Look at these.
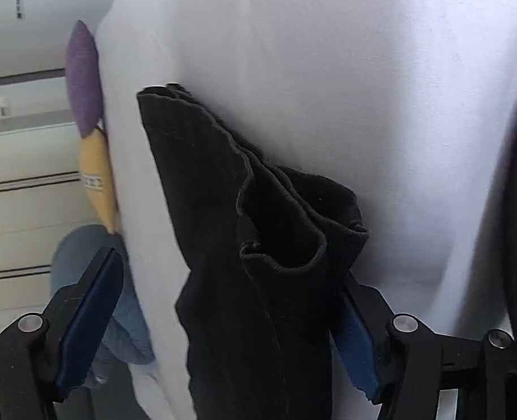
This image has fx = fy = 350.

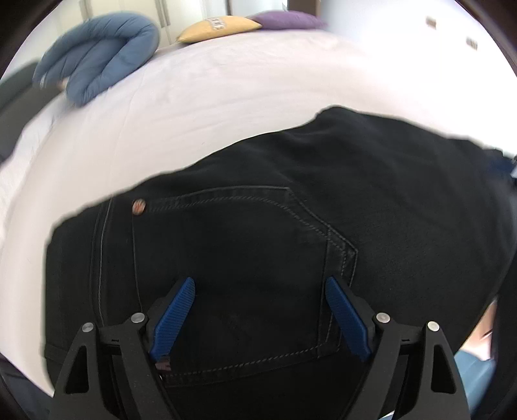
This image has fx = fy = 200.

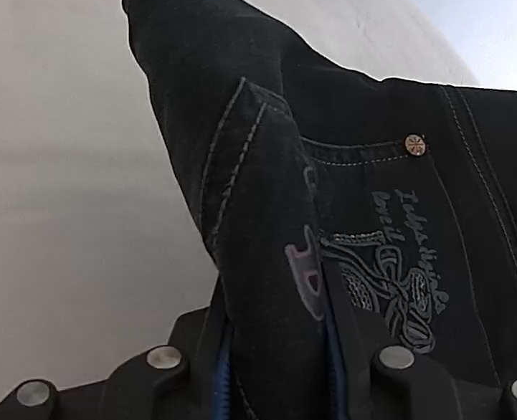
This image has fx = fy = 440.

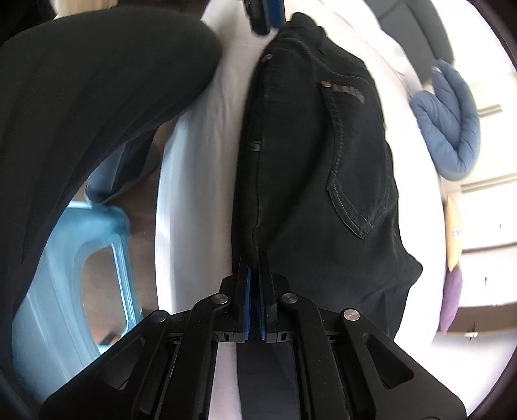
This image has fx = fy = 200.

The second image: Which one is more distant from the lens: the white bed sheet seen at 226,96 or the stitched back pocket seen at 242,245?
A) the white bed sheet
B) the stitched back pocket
A
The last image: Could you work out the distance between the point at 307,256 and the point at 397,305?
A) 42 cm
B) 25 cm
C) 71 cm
B
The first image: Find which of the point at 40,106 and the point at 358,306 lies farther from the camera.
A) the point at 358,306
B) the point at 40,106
B
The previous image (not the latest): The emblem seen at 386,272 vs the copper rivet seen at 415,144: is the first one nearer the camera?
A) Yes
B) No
A
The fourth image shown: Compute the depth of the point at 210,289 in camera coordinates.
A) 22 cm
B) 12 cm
B
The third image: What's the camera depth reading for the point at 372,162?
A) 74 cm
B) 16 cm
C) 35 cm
B
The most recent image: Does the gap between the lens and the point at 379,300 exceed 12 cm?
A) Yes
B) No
A
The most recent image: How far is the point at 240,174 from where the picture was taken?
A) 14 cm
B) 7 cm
A
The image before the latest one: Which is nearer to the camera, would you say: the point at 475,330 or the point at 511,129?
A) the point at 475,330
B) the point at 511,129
A
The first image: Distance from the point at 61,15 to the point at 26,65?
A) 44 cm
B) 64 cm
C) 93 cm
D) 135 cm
B
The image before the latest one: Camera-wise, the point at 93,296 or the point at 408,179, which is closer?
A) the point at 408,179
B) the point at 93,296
A
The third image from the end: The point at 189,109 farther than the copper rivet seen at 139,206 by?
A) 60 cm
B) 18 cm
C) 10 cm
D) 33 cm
C
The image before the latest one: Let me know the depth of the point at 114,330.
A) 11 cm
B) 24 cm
B
